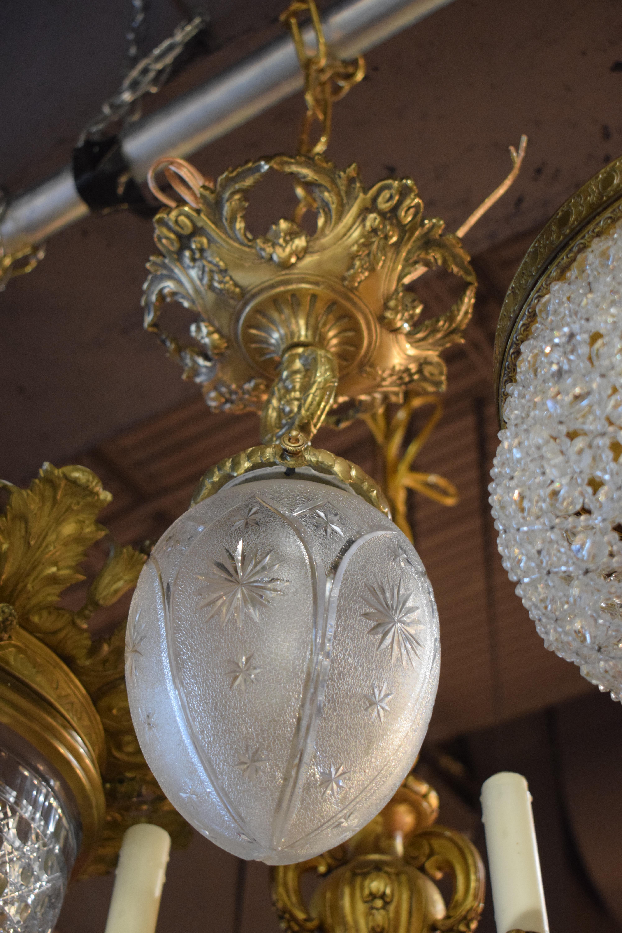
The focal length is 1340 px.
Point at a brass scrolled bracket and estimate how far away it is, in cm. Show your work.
Position in the image: (299, 393)
Opposite edges: (271, 443), (323, 350)
Apparent size = √((323 − 271)² + (443 − 350)²) = 107 px
Physical size ≈ 6.0 cm
Depth = focal length × physical size ÷ apparent size = 1340 × 6.0 ÷ 107 = 75.1 cm
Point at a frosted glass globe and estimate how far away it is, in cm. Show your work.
Position in the image: (283, 664)
Opposite edges: (271, 863), (291, 479)
Apparent size = √((291 − 271)² + (863 − 479)²) = 385 px
Physical size ≈ 17.3 cm
Depth = focal length × physical size ÷ apparent size = 1340 × 17.3 ÷ 385 = 60.2 cm
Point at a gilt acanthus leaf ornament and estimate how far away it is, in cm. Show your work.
Position in the image: (305, 286)
Opposite edges: (148, 267), (473, 300)
Apparent size = √((473 − 148)² + (300 − 267)²) = 327 px
Physical size ≈ 19.0 cm
Depth = focal length × physical size ÷ apparent size = 1340 × 19.0 ÷ 327 = 77.9 cm
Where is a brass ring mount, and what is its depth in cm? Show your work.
Position in the image: (290, 466)
Opposite edges: (210, 468), (378, 485)
Apparent size = √((378 − 210)² + (485 − 468)²) = 169 px
Physical size ≈ 8.8 cm
Depth = focal length × physical size ÷ apparent size = 1340 × 8.8 ÷ 169 = 69.8 cm
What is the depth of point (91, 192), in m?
0.871
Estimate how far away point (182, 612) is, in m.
0.613
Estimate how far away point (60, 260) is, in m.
1.019
